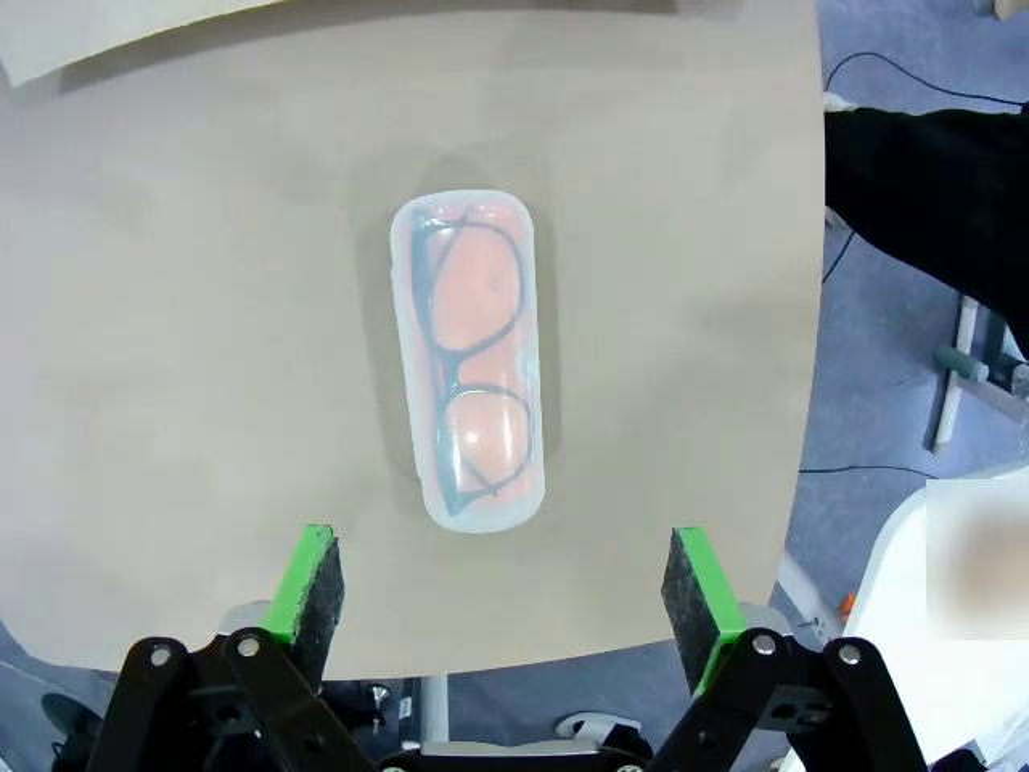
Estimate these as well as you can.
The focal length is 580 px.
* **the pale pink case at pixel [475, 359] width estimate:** 65 millimeters
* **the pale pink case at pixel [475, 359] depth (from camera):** 275 millimeters
